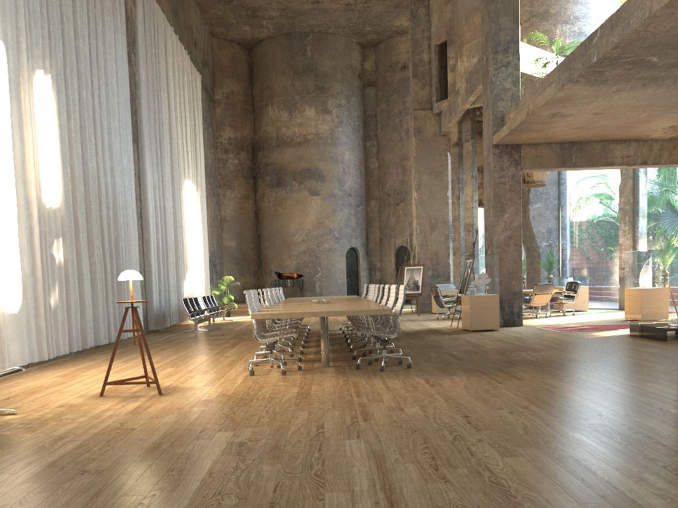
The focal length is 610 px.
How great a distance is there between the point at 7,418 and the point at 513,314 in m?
10.4

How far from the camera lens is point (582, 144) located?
13391mm

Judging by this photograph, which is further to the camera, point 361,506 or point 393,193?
point 393,193

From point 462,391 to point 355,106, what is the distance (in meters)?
23.5

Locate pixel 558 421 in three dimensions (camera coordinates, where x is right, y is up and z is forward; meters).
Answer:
(1.62, -1.23, 4.44)

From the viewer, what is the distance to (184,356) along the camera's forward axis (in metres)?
9.52

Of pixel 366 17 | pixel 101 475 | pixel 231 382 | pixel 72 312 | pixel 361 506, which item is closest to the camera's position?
pixel 361 506

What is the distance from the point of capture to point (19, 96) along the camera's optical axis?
8906 millimetres

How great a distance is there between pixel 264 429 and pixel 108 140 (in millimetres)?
9719

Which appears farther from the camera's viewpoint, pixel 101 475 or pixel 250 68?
pixel 250 68

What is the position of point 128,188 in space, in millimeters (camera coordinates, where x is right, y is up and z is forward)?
(-4589, 1414, 13640)

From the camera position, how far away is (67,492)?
10.3 feet

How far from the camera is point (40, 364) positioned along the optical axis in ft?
29.9

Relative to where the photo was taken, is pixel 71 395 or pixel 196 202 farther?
pixel 196 202

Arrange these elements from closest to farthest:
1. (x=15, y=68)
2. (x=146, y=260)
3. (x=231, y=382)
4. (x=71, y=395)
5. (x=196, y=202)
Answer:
(x=71, y=395) < (x=231, y=382) < (x=15, y=68) < (x=146, y=260) < (x=196, y=202)

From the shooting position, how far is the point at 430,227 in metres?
20.2

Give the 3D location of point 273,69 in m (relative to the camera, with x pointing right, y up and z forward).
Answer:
(-2.77, 7.77, 27.30)

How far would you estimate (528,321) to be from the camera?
569 inches

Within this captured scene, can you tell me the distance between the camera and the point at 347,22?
26200 millimetres

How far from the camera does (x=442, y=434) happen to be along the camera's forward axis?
4.14m

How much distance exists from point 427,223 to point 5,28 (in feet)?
45.4

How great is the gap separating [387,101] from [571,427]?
82.3 feet

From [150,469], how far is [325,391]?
2655 millimetres
